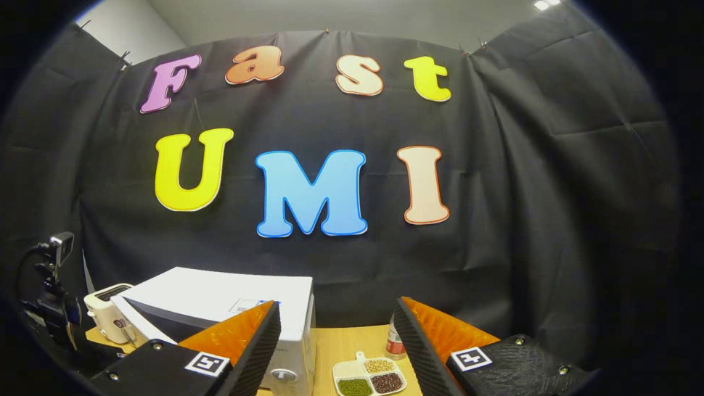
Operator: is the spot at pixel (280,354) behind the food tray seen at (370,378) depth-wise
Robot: nope
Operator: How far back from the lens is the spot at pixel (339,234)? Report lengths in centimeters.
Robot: 72.3
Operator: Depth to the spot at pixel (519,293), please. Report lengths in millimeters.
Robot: 680
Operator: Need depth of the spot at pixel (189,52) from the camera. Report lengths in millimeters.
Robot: 669
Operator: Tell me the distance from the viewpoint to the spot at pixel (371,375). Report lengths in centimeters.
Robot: 39.4
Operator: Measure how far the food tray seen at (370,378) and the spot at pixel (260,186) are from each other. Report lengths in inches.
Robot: 27.4
